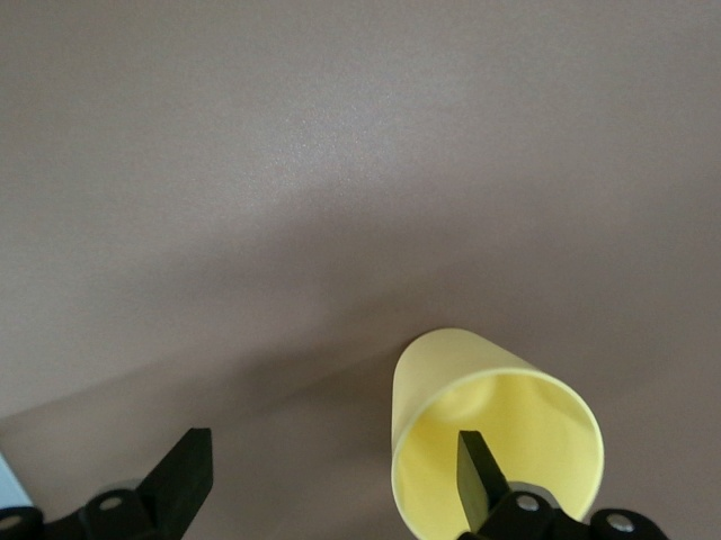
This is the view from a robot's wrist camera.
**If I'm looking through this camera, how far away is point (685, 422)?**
~24.7 cm

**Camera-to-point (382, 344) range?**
~22.8 cm

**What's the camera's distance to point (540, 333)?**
~23.1 cm

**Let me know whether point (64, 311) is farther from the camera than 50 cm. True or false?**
false

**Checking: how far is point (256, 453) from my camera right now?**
~23.6 cm

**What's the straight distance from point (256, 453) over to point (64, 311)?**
~12.2 cm

